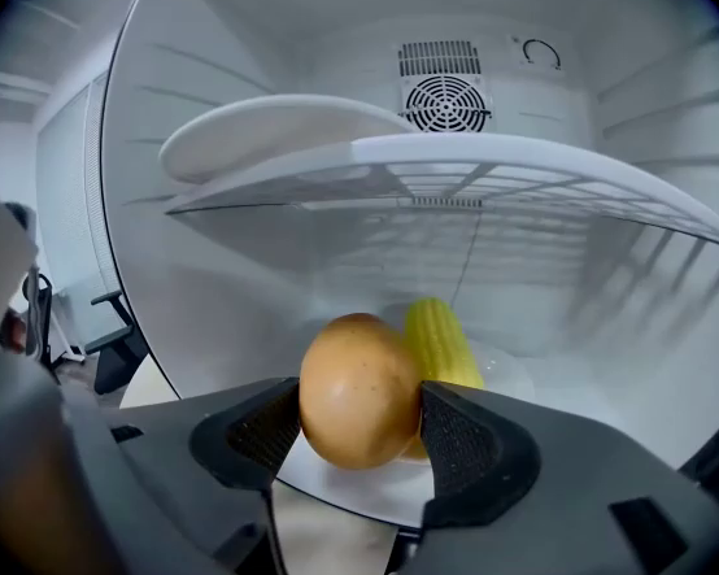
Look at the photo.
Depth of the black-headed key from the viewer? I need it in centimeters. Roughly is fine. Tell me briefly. This image doesn't seem to have a black-headed key in it.
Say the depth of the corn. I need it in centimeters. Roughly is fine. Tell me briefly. It's roughly 14 centimeters from the lens.
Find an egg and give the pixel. (x=354, y=387)
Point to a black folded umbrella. This image doesn't seem to have a black folded umbrella in it.
